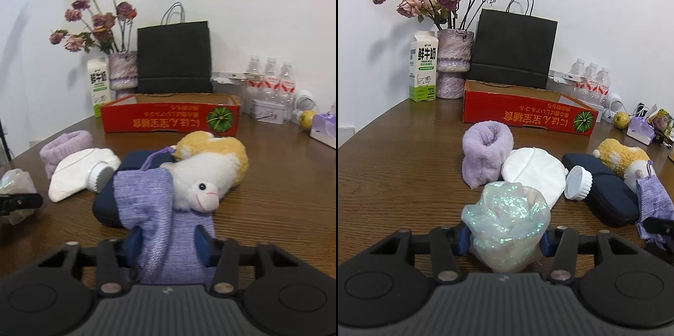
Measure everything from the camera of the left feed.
depth at the purple knitted drawstring pouch @ (152, 199) - 13.1 cm
the yellow-and-white plush toy @ (209, 171) distance from viewpoint - 17.4 cm
point (168, 47) depth (from camera) - 55.3 cm
distance camera to point (325, 136) - 38.7 cm
the dark blue case @ (106, 207) depth from viewpoint - 17.0 cm
point (69, 159) z distance from camera - 26.7 cm
Euclidean point (168, 47)–point (231, 279) - 66.6 cm
point (231, 279) z-depth - 5.7 cm
